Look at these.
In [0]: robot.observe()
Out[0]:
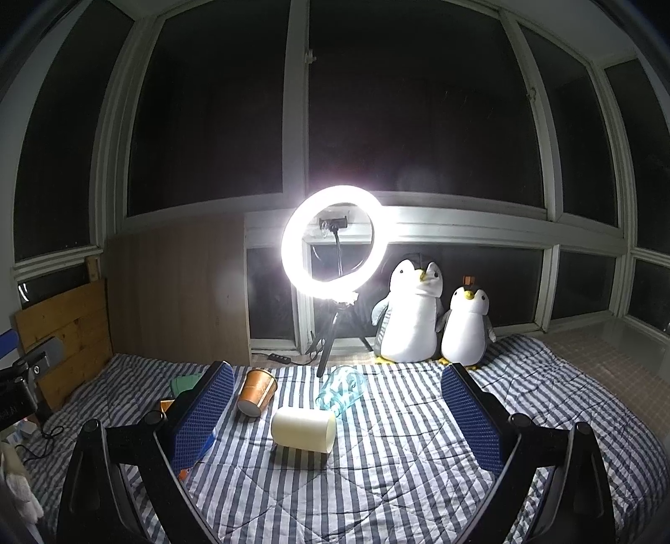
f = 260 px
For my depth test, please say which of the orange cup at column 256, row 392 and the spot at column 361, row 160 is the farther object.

the spot at column 361, row 160

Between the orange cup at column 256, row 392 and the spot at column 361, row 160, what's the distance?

62.5 cm

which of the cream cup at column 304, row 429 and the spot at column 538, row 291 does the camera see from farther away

the spot at column 538, row 291

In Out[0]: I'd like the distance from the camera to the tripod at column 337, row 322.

64.0 cm

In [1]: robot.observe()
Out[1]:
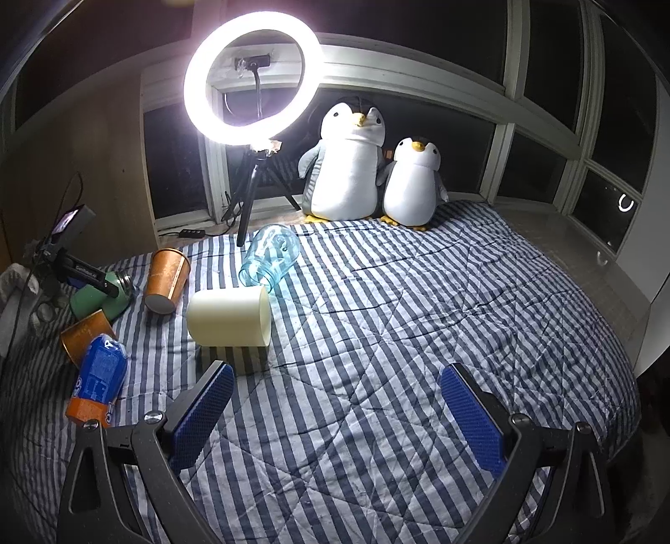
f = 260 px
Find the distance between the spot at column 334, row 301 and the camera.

37.2 cm

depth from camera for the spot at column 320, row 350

31.0 cm

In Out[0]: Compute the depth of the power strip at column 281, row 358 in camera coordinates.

69.0 cm

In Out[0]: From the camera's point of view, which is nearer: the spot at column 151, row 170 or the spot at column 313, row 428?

the spot at column 313, row 428

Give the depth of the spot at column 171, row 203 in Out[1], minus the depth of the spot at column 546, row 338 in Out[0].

-17.0 cm

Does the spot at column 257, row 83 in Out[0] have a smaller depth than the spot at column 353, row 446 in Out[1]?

no

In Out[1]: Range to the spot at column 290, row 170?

56.9 cm

